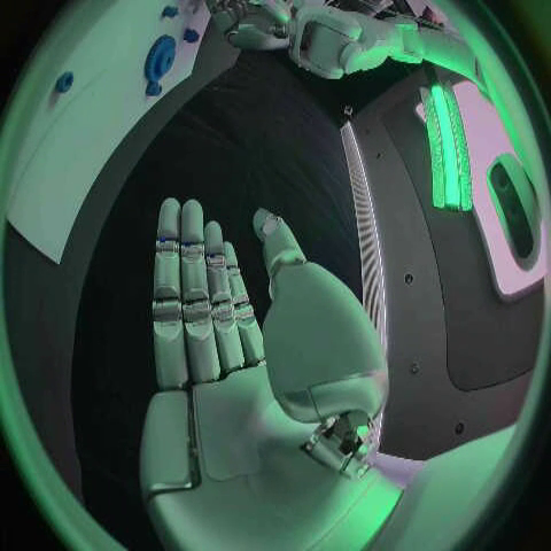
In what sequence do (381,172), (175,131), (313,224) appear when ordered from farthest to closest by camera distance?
(381,172) → (313,224) → (175,131)

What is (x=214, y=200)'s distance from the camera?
2.074 ft

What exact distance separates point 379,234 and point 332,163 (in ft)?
2.562

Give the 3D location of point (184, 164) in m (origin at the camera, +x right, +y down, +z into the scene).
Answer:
(-0.385, -0.393, 0.568)

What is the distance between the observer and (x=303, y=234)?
0.922 m

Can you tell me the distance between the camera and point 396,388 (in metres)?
0.877

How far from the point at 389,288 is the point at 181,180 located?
5.379ft

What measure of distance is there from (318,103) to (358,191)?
1424 millimetres

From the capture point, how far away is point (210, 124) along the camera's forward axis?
0.678m

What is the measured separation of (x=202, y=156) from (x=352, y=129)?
2.591 metres

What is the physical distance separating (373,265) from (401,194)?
71.5 centimetres

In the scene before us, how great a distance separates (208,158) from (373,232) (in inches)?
61.27

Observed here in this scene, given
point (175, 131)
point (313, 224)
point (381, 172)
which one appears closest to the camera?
point (175, 131)

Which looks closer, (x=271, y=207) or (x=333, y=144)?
(x=271, y=207)

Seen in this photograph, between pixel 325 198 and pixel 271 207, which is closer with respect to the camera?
pixel 271 207

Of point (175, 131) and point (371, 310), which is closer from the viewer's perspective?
point (175, 131)

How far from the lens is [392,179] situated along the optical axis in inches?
50.72

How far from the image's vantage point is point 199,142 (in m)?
0.625

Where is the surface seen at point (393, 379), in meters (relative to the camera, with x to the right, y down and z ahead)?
(1.015, 0.696, 0.926)

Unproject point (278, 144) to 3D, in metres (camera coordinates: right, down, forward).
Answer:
(0.059, -0.755, 0.974)

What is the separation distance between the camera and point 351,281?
114.1 centimetres

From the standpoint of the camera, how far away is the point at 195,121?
2.056 ft

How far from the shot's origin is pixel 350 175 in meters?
1.652
